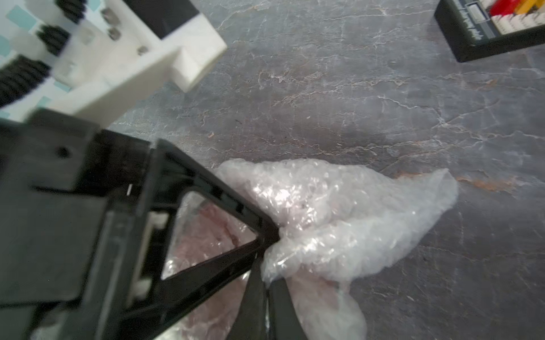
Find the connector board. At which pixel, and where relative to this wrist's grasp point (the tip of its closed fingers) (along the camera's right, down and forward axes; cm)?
(489,26), offset (19.1, -16.2, 6.9)

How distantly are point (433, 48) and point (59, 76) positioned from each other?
28.8 cm

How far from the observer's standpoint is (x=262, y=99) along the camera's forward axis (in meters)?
0.23

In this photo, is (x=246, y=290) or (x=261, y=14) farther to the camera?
(x=261, y=14)

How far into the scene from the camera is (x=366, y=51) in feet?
0.70

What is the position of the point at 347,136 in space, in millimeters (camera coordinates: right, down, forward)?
(78, -26, 188)

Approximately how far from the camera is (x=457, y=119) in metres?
0.16

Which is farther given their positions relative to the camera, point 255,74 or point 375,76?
point 255,74

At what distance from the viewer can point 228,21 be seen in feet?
1.01

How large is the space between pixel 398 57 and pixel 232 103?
0.19 meters

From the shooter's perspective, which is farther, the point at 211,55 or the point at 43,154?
the point at 211,55

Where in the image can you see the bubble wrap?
(339,212)

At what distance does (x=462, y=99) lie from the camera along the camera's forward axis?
0.17 metres

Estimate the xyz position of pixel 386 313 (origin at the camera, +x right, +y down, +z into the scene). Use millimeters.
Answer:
(85, 100, 137)

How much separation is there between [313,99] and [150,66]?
164 millimetres

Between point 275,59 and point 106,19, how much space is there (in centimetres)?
19.5

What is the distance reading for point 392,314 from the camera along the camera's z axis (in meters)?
0.14

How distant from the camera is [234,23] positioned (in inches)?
11.86

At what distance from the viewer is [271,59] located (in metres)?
0.25
